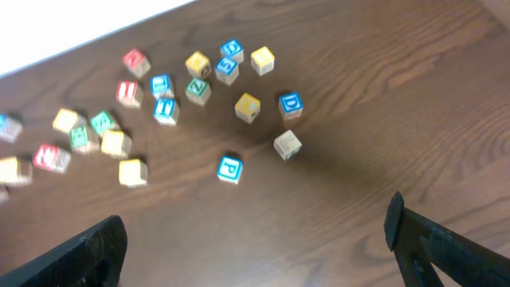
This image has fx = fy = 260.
Question: Is the blue-faced cube near [167, 108] inside 50 centimetres of the manipulator's finger tips?
1: No
2: Yes
Answer: 2

Question: sideways and vertical correction to aim the gripper at the block near [135, 60]?
1: right by 20.3 centimetres, up by 1.6 centimetres
2: left by 20.3 centimetres, up by 1.6 centimetres
Answer: 2

Question: How far forward along the tool axis does the block near [135, 60] sit relative to the gripper's fingertips?
1: 105.3 centimetres
2: 63.7 centimetres
3: 23.3 centimetres
4: 38.6 centimetres
Answer: 4

